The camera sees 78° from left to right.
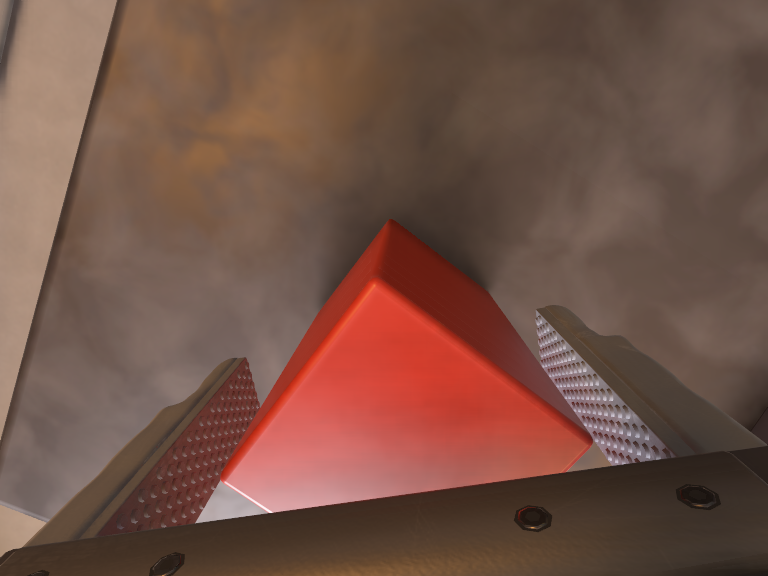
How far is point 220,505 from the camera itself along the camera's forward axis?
0.856 feet

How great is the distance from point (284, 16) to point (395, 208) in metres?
0.094

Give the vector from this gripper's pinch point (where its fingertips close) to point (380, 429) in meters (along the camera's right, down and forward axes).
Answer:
(-0.004, 0.002, -0.081)

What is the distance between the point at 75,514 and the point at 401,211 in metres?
0.163

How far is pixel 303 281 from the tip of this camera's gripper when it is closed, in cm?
7.0

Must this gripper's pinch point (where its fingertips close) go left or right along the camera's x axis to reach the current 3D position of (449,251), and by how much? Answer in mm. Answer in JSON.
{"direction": "right", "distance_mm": 27}

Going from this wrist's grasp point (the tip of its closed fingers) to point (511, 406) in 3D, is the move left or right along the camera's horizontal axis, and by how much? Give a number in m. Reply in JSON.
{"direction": "right", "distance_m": 0.023}

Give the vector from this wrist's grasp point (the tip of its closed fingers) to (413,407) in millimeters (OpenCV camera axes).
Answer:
(3, -3, -83)

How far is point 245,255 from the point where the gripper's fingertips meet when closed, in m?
0.093

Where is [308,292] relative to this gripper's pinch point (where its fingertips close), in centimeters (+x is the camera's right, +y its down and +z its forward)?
(-4.0, -2.6, 4.7)

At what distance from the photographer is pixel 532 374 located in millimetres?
117

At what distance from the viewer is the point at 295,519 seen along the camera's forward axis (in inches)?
2.78

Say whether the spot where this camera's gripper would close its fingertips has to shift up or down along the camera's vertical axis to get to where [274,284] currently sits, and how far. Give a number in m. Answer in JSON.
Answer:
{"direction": "up", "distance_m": 0.030}

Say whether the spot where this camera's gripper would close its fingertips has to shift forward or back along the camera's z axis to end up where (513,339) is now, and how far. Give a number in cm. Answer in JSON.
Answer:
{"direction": "back", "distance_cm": 3.7}

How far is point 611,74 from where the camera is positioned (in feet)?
0.667

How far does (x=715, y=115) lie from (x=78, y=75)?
2.295ft

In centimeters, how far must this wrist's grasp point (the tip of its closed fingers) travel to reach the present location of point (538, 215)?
9.7

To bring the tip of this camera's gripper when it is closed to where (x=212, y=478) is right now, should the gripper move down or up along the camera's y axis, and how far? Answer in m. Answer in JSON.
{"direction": "down", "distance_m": 0.029}

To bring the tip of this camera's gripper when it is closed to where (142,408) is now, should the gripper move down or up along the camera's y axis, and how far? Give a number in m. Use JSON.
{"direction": "down", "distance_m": 0.035}

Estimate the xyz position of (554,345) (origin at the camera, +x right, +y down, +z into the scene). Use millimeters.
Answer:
(55, 19, 155)
